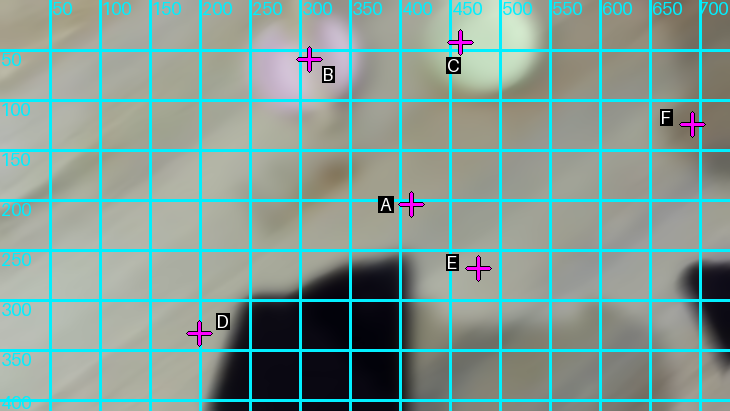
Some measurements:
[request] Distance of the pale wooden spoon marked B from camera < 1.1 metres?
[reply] yes
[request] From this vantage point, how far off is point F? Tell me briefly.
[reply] 0.415 metres, roughly.
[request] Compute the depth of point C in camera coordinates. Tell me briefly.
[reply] 0.449 metres, roughly.
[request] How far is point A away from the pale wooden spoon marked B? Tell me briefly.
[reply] About 0.133 metres apart.
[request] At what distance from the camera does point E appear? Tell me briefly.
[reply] Maybe 0.409 metres.
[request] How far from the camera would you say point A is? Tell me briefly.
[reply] About 0.426 metres from the camera.
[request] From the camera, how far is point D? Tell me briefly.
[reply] I'd say 0.423 metres.
